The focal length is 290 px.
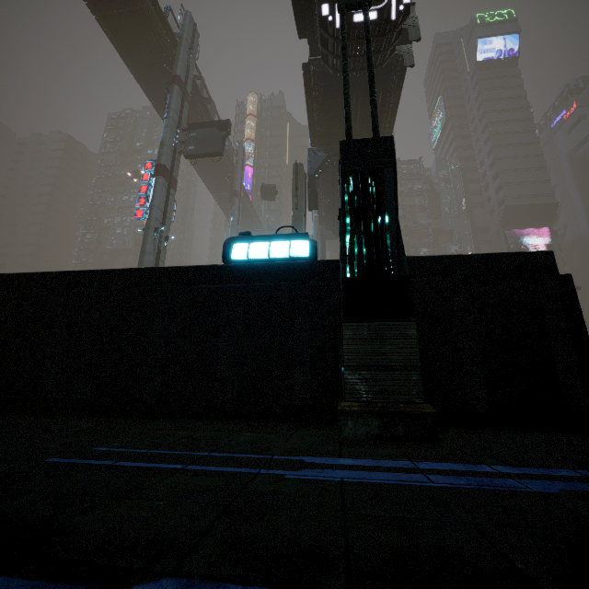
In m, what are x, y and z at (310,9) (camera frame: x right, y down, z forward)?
(0.69, -12.22, 12.63)

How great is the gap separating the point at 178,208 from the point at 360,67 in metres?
69.9

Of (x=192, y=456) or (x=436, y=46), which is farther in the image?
(x=436, y=46)

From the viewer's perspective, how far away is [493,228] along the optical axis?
195ft

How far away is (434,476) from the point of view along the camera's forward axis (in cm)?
148

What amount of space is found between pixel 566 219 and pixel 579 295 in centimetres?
2009

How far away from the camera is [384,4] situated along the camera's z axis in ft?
36.1

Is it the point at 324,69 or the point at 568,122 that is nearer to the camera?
the point at 324,69

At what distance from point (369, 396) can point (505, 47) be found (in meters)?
94.2

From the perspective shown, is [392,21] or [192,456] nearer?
[192,456]

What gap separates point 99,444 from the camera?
82.4 inches

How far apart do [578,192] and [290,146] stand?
72461 mm

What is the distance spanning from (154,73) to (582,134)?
95.2 m

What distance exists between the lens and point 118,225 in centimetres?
7044

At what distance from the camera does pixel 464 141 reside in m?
67.6

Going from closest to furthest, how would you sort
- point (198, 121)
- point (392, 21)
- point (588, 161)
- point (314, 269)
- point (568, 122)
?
point (314, 269) < point (392, 21) < point (198, 121) < point (588, 161) < point (568, 122)

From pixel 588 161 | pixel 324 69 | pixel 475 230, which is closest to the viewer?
pixel 324 69

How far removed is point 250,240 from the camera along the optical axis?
13.5 ft

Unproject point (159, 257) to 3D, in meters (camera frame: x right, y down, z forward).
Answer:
(-9.62, -2.66, 21.02)

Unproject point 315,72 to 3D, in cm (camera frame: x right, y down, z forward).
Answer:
(117, -1258, 1667)

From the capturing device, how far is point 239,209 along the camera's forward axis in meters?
39.6

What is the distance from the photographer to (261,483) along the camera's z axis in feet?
4.37

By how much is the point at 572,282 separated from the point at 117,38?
120ft
